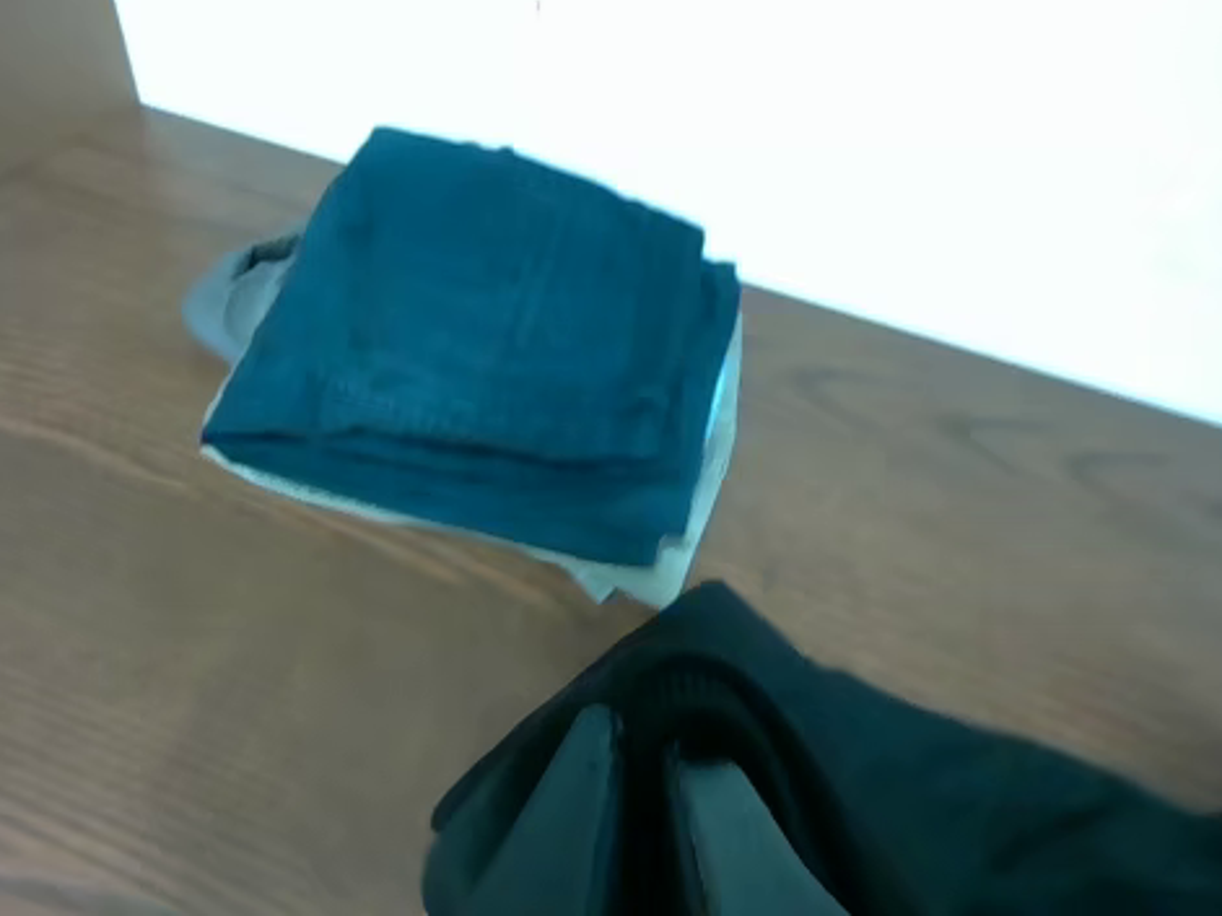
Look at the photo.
the dark cloth at x=473, y=380 how wide
Give it in cm. Leave out the unit.
Answer: 23.6
